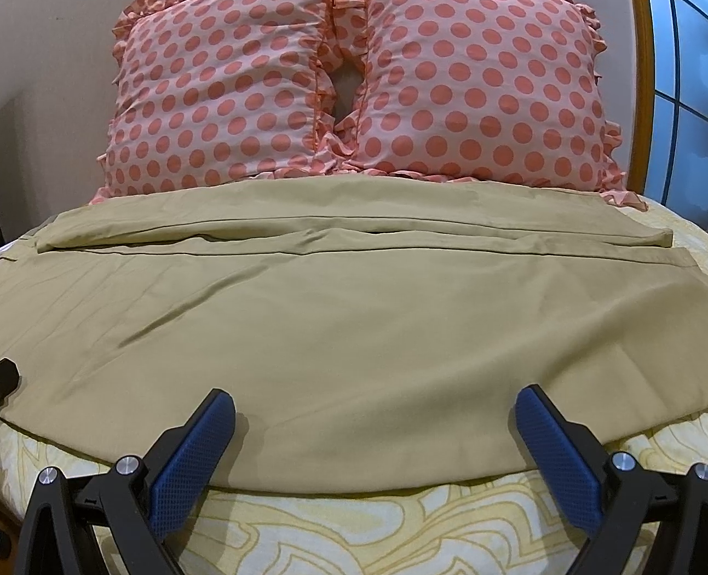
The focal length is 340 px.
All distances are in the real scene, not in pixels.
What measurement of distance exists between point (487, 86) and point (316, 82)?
0.246 m

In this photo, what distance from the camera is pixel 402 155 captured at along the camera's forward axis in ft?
1.310

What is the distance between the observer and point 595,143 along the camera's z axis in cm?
32.6

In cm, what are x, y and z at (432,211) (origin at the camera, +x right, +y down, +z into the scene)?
(6.4, -6.3, 26.8)

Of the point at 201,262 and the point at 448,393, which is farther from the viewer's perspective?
the point at 201,262

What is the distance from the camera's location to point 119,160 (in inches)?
17.45

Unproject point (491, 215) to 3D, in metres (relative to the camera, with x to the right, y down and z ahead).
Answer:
(0.114, -0.061, 0.261)

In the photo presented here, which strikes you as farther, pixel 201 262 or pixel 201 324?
pixel 201 262

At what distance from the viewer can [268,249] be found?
0.731 ft

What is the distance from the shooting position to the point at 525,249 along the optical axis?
20.1 cm

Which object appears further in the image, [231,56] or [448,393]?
[231,56]

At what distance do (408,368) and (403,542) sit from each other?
6.2 cm

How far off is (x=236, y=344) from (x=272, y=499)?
0.072 m

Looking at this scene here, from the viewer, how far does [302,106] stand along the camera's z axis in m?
0.429

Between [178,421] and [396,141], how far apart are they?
0.393m

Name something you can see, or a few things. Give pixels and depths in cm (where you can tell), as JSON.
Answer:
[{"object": "bed", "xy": [376, 553], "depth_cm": 6.6}, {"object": "window", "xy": [689, 82]}]

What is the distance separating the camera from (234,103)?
0.414 metres

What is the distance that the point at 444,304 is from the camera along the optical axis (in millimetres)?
152
